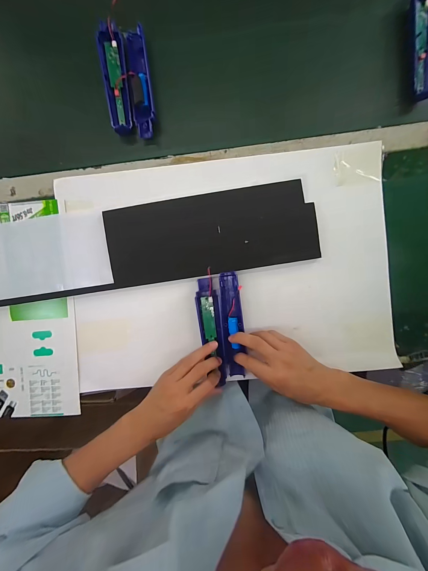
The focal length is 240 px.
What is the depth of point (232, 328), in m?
0.373
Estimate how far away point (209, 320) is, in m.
0.373
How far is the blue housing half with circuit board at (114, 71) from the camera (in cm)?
38.6
